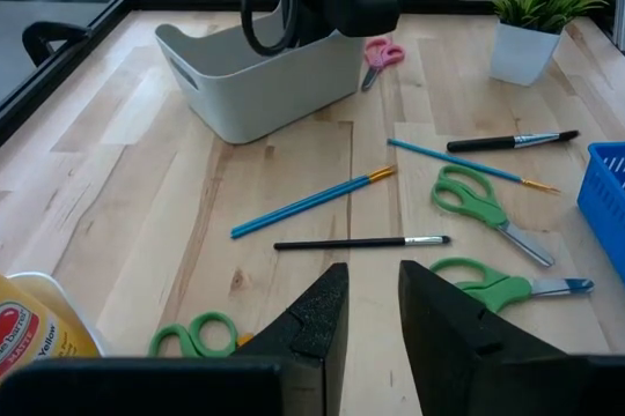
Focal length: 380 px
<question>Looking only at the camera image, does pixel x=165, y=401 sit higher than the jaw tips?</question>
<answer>No.</answer>
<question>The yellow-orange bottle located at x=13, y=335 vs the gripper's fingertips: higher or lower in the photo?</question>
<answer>The yellow-orange bottle located at x=13, y=335 is lower in the photo.</answer>
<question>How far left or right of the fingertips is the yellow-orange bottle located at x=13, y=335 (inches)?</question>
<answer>Roughly 5.7 inches left for the yellow-orange bottle located at x=13, y=335.</answer>
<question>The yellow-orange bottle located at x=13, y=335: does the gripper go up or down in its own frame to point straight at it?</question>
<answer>In the tool frame, the vertical direction toward the yellow-orange bottle located at x=13, y=335 is down.</answer>
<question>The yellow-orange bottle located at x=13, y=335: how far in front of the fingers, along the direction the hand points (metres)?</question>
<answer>Close to 0.030 metres.</answer>
